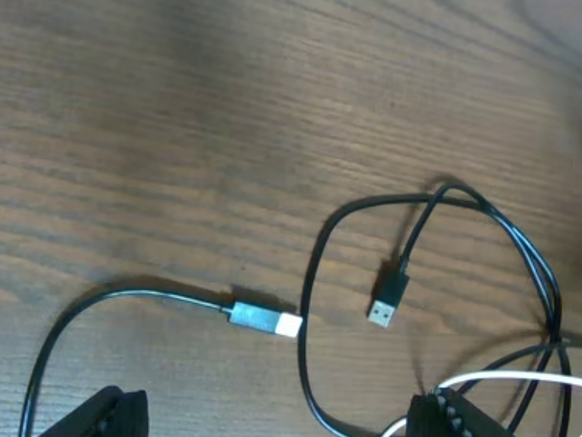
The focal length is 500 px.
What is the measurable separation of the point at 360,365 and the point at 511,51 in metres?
0.248

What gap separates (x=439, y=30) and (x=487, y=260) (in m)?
0.159

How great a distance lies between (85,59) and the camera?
26.8 centimetres

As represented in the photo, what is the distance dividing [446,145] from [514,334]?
132mm

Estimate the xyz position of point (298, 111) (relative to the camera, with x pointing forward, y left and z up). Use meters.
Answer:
(0.304, -0.004, 0.063)

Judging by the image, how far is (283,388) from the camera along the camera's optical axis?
0.274 meters

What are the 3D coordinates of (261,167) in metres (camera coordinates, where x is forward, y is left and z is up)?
(0.291, 0.017, 0.029)

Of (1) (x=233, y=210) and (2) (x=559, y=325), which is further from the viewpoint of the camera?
(2) (x=559, y=325)

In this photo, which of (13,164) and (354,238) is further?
(354,238)

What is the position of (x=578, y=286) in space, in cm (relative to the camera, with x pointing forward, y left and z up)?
(35.2, -20.1, -4.8)

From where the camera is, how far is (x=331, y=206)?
301mm

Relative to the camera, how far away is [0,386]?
0.231 m

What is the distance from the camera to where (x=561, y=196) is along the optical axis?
14.17 inches

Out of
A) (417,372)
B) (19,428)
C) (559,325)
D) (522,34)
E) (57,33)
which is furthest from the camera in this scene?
(522,34)

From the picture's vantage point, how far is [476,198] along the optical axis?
1.095 ft

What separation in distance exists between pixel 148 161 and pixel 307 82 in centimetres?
10.8

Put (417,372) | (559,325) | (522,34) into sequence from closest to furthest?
1. (417,372)
2. (559,325)
3. (522,34)

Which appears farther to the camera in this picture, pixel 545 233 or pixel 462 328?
pixel 545 233

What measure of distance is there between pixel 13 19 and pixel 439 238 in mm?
273

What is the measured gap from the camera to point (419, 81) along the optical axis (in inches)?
13.23

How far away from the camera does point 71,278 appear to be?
24.9 centimetres

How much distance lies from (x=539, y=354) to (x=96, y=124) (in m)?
0.310

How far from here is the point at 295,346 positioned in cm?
28.0
